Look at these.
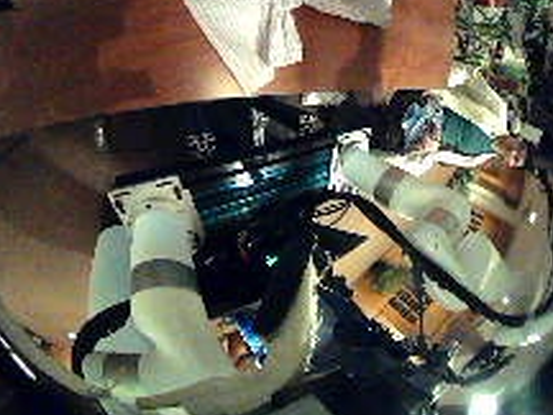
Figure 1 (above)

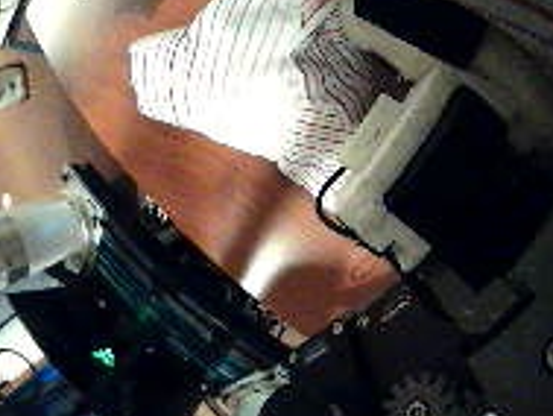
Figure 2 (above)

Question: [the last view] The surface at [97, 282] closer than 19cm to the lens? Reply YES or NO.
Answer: NO

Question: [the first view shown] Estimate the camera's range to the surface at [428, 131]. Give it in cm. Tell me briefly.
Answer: Somewhere near 80.3cm.

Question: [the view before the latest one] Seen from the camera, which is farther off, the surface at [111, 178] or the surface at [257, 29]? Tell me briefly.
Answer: That's the surface at [111, 178].

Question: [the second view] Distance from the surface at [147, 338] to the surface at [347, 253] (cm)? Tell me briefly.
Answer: 40.5cm or so.

